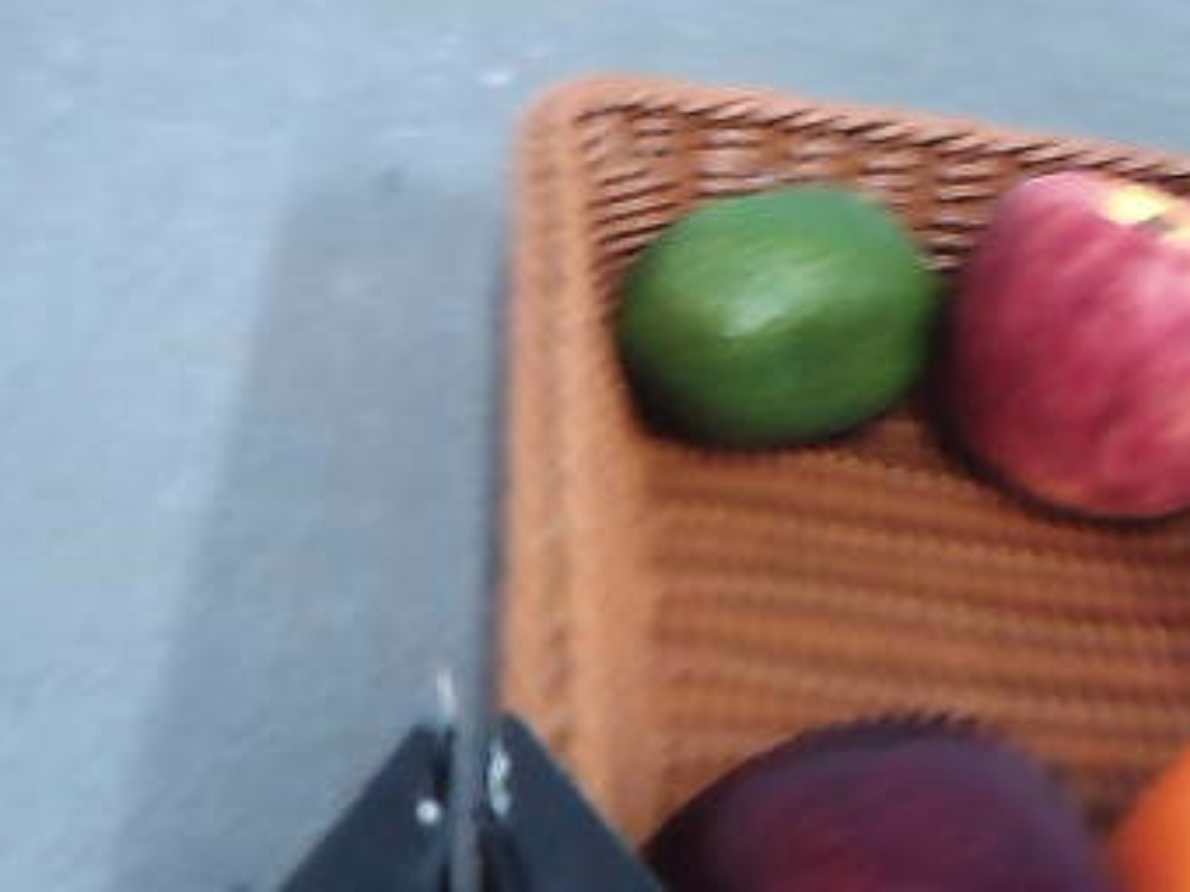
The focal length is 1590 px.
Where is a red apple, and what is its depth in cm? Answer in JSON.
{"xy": [1132, 316], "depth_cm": 32.8}
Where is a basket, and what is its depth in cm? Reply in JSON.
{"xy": [705, 606], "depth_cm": 32.7}
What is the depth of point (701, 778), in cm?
29.1
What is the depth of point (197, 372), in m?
0.389
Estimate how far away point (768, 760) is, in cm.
23.0
